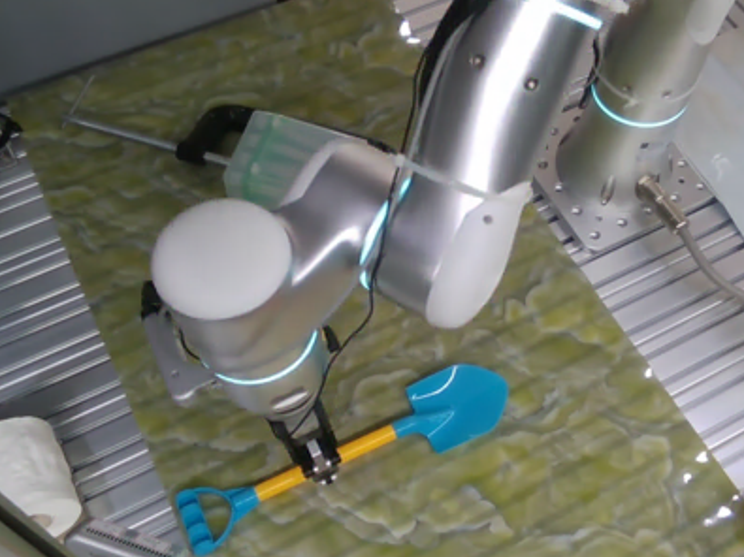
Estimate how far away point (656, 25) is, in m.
0.955
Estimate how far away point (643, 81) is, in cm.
101.9
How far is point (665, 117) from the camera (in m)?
1.075
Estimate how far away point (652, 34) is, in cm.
96.6
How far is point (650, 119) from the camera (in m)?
1.071
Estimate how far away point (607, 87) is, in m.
1.062
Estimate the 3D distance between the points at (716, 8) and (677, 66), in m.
0.096
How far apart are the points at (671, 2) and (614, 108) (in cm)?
17.5
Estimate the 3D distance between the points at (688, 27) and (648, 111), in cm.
13.7
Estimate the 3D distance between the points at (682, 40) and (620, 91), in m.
0.107
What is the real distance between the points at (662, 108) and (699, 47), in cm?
9.3
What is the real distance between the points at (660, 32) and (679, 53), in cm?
3.5
